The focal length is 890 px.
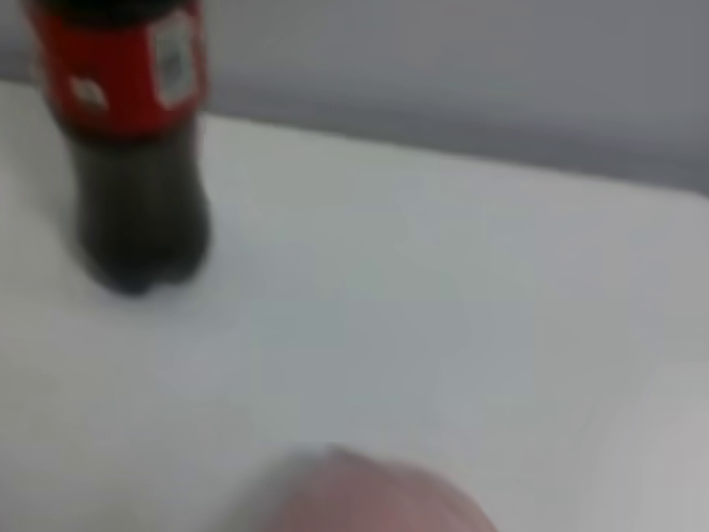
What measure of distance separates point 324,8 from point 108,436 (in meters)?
0.23

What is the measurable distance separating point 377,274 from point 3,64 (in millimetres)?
243

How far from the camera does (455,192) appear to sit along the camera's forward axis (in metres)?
0.48

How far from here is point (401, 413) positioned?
1.311 ft

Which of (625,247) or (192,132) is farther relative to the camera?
(625,247)

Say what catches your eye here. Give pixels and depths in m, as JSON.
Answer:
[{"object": "bottle", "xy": [123, 116], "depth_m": 0.321}]

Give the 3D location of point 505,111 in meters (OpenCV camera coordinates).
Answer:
(0.083, -0.085, 0.494)

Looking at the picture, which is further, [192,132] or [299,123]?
[299,123]

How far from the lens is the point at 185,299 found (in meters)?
0.42

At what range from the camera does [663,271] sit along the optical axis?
0.47 m

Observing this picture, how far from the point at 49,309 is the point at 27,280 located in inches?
0.78

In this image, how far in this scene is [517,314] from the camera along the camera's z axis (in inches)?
17.29

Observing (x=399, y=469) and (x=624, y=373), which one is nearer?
(x=399, y=469)

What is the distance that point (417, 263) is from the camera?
44.9cm

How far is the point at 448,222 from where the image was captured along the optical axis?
46.7cm

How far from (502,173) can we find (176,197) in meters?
0.20

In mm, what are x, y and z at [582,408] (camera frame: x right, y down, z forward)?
(105, 66, 413)

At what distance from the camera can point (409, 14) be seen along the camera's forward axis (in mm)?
444
